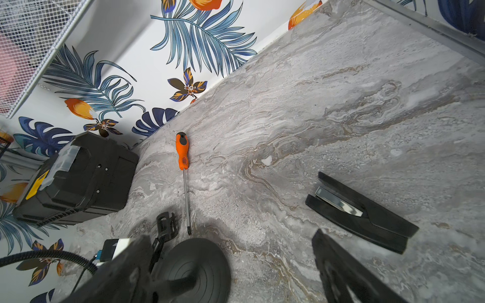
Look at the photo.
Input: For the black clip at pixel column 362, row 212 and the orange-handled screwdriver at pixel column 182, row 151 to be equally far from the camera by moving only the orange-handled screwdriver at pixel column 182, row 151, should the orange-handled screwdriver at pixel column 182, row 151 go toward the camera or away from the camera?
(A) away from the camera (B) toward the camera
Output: B
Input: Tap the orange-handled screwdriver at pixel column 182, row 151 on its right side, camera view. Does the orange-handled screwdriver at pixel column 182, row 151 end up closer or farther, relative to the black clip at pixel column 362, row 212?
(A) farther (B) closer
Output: A
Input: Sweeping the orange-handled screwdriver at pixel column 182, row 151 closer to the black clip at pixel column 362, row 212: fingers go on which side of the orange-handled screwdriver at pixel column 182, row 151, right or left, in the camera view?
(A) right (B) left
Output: B
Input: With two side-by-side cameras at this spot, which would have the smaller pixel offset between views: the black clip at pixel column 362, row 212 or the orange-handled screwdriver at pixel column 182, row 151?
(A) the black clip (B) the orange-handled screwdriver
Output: B
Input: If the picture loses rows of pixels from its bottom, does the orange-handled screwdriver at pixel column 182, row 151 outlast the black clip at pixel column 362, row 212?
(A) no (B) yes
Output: B
